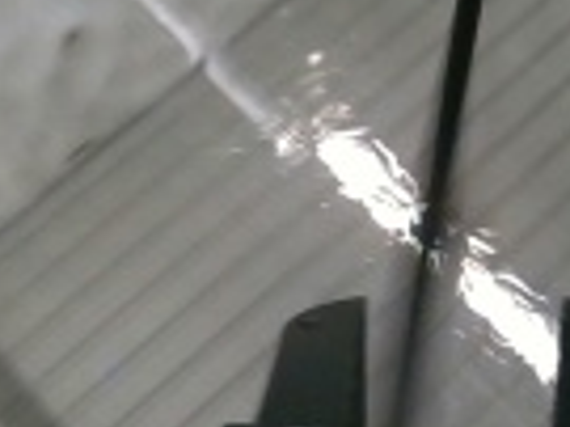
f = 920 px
If I'm looking through this camera, how far away is the spot near (445,116)? Report lengths in mm. Number only. Answer: 219
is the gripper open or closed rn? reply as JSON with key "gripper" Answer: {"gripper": "open"}
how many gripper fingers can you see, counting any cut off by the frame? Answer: Two are visible, one of them mostly cut off.
How far does the camera sit from the spot at pixel (496,424)? Report lengths in mm. Number only. Answer: 186
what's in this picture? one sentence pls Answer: A blurry close-up of a grey ridged surface with bright white glare on it, a thin dark line running from top to bottom, and dark gripper parts along the bottom edge.
